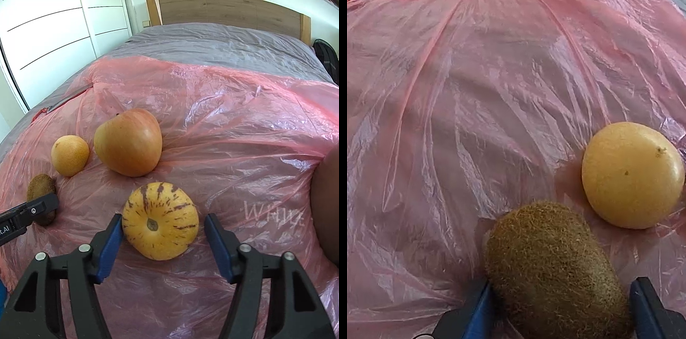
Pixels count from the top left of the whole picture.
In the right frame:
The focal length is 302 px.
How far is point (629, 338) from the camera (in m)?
0.103
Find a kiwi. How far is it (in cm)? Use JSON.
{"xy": [557, 283], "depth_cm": 9.5}
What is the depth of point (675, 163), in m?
0.129
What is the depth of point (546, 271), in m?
0.097
